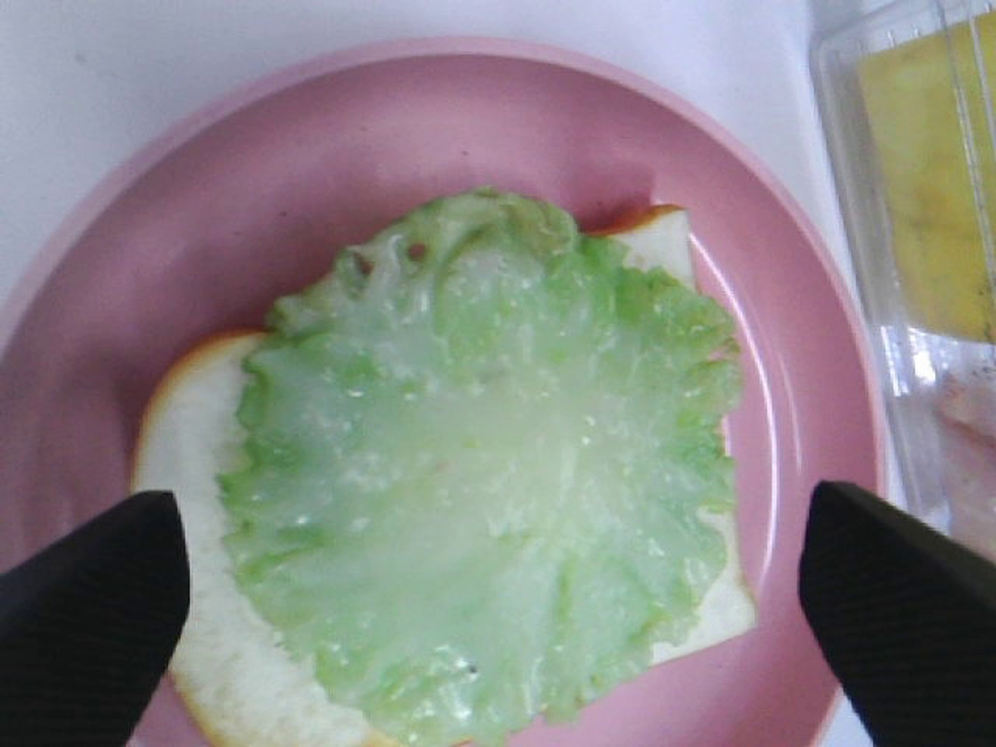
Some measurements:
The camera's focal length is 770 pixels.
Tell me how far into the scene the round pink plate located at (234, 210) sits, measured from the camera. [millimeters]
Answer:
151
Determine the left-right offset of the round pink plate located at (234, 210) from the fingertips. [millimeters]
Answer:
50 to the left
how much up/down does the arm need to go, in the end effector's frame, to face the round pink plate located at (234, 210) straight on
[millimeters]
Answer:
42 up
